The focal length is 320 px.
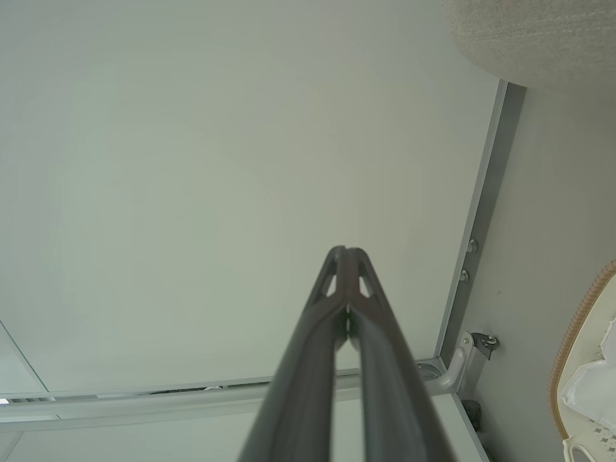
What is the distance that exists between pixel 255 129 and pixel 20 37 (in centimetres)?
40.6

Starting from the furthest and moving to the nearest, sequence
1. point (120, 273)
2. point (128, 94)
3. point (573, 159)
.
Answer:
point (120, 273), point (128, 94), point (573, 159)

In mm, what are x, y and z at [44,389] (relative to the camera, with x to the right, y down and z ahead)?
(-773, 463, 919)

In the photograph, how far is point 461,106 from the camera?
630 millimetres

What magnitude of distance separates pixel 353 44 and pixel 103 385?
43.51 inches

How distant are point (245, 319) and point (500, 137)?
30.61 inches

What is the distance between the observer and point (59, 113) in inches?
24.19

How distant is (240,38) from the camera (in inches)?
23.17

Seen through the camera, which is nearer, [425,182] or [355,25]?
[355,25]

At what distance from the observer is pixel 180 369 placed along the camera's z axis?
36.18 inches

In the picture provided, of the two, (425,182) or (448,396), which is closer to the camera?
(425,182)

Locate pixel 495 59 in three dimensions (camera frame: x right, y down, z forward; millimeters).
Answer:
(168, -154, 274)

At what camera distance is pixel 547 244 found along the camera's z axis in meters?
0.584

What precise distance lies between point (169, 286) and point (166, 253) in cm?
9.2

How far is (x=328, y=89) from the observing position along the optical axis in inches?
24.56

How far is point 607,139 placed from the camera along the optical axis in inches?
18.16

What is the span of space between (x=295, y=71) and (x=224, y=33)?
5.31 inches

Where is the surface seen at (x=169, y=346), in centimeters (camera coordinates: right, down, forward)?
(-38.4, 32.0, 87.7)

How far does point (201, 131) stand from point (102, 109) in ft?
0.574

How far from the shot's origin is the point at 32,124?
2.016 feet

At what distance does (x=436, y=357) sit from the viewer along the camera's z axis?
3.174 ft

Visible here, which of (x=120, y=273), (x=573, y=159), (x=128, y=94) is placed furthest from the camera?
(x=120, y=273)
